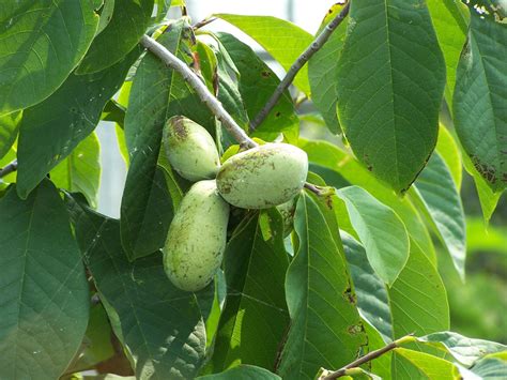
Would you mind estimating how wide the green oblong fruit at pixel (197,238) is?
roughly 0.05 m

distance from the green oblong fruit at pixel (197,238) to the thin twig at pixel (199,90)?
roughly 0.16 m

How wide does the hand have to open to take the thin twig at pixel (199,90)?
roughly 0.01 m

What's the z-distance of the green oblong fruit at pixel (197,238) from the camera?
roughly 1.18 m

